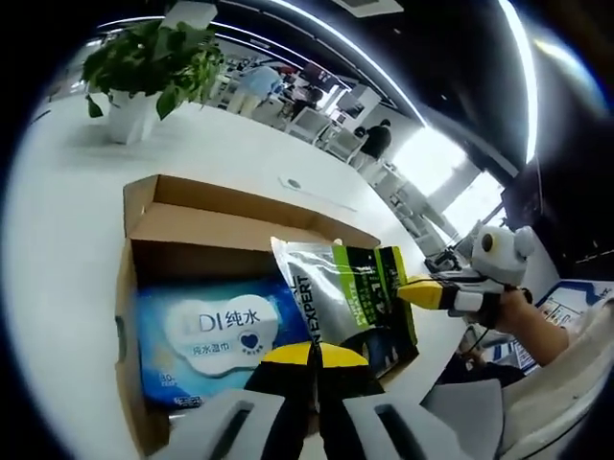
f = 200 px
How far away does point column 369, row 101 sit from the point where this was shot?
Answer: Approximately 4564 mm.
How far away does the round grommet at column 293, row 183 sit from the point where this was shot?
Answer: Approximately 538 mm.
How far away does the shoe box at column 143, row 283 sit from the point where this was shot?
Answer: Approximately 131 mm.
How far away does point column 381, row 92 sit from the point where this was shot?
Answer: Approximately 4109 mm.
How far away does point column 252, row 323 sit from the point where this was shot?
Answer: Approximately 176 mm.
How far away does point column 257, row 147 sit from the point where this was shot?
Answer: Approximately 589 mm.
